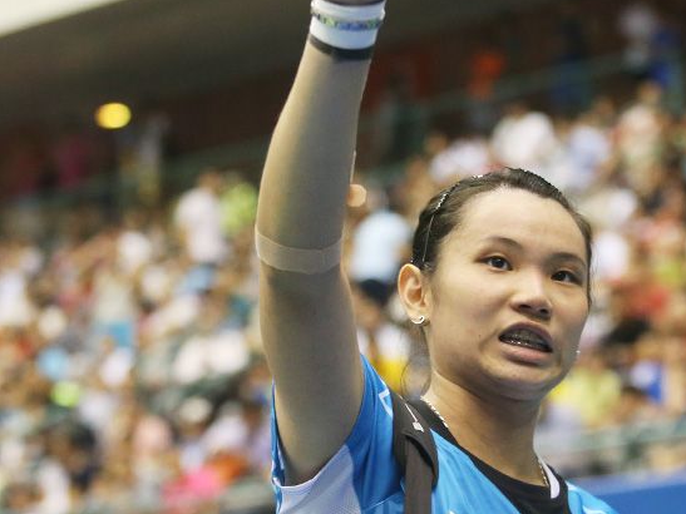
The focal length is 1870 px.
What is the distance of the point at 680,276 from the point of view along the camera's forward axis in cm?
957

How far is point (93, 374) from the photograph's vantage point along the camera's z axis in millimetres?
12750

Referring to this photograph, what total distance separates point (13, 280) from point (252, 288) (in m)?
3.62

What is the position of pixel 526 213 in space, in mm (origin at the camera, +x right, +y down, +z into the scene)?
(270, -64, 2744)

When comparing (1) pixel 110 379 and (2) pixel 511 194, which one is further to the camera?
(1) pixel 110 379

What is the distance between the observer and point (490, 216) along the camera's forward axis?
2745 millimetres

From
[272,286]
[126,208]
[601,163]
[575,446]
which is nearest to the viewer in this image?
[272,286]

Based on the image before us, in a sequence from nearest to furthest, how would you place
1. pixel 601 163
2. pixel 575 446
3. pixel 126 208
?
pixel 575 446
pixel 601 163
pixel 126 208

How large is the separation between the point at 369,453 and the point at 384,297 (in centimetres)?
798

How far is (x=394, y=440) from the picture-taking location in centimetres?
254

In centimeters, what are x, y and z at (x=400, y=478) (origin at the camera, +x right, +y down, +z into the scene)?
(8, 30, 255)

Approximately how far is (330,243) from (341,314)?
0.33 feet

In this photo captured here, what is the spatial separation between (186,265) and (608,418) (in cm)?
532

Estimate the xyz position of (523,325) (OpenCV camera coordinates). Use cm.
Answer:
(26, 10, 267)

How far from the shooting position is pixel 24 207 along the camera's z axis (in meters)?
17.5

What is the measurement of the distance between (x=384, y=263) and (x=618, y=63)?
2900mm

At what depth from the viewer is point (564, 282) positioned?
2750 millimetres

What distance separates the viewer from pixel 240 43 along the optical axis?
17522 mm

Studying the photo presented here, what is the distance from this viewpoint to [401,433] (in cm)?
254

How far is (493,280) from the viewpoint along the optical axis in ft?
8.84

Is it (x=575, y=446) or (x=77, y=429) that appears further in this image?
(x=77, y=429)

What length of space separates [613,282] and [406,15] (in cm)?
726
